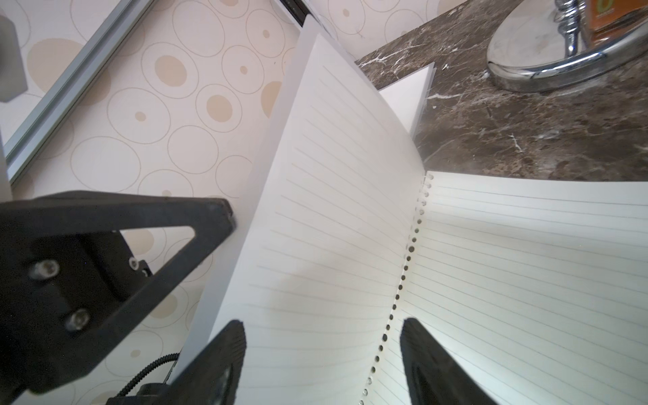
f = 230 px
[INFO] the page at (525, 284) side relative to gripper (left/right): Right.
[INFO] remaining stroke from fingertips to the page at (525, 284): 6.4 cm.
[INFO] gap fingertips the small notebook: 9.5 cm.
